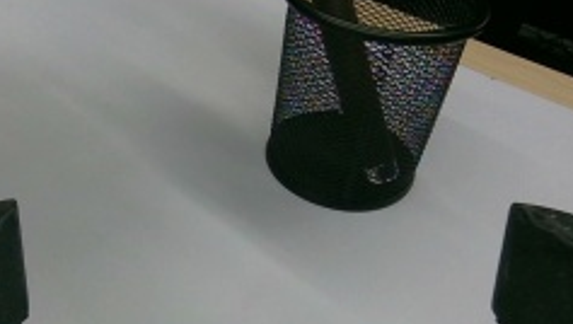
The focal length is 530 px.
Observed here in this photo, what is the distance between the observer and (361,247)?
256 millimetres

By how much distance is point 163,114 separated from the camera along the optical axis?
31.8 cm

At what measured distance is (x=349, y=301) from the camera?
0.755ft

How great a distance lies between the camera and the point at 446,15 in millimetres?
264

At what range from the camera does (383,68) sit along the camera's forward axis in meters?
0.226

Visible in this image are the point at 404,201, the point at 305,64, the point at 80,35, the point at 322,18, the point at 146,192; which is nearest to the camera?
the point at 322,18

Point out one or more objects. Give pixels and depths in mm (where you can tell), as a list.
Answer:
- cup (359, 83): 231 mm
- comb (339, 15)

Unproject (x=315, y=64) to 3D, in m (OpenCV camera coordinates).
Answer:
(0.012, -0.042, 0.235)

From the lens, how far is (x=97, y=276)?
0.219 m

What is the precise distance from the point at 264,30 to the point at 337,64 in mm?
211

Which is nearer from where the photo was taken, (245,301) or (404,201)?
(245,301)

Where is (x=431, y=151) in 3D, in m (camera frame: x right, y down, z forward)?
(0.084, -0.006, 0.326)

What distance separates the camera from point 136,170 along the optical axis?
10.86 inches

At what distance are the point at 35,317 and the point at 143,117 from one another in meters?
0.148

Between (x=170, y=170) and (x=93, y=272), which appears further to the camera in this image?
(x=170, y=170)

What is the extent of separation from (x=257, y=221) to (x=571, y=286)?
0.622 ft

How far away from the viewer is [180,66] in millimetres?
366

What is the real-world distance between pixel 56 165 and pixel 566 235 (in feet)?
0.820
